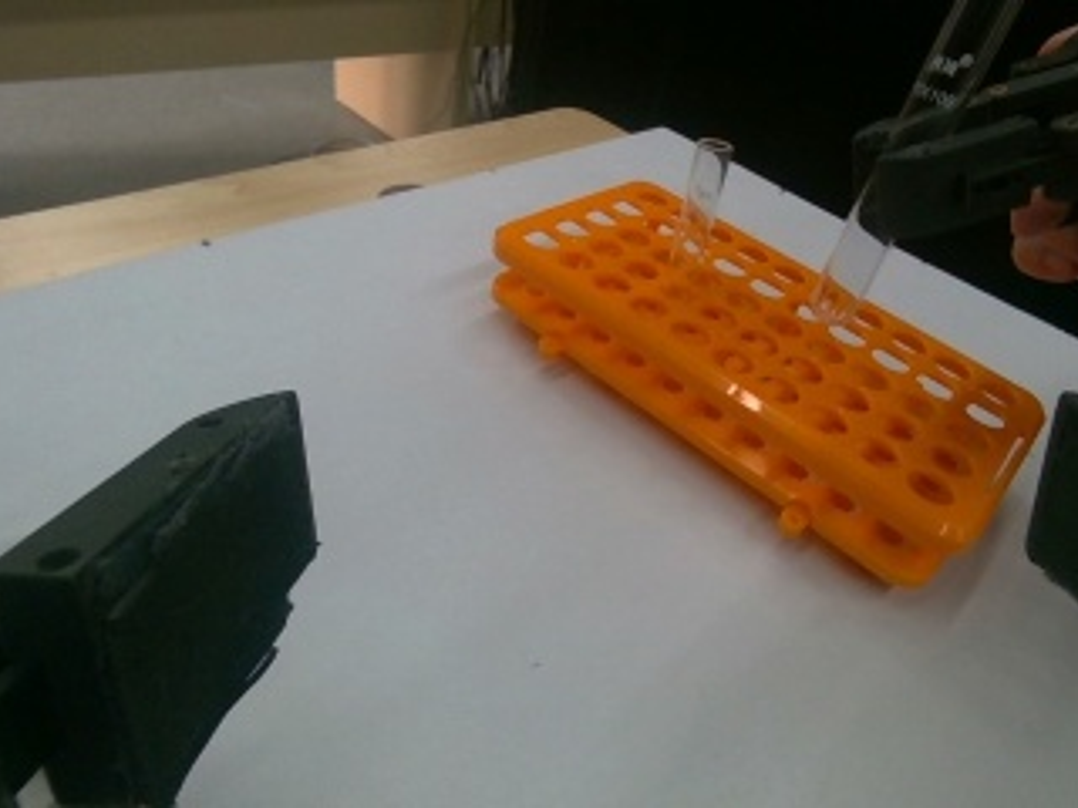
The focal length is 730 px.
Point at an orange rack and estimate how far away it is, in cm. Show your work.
Pixel: (853, 415)
Edges: (499, 229), (993, 512)
Span in the image = √((993 - 499)² + (512 - 229)²) = 569 px
Real span ≈ 24.2 cm
Distance from the camera = focal length × real span / span in the image = 730 × 24.2 / 569 = 31.0 cm
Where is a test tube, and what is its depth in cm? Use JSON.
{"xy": [948, 79], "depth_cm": 18.8}
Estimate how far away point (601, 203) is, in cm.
39.1
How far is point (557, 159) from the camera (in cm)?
54.0
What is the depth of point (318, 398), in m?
0.312
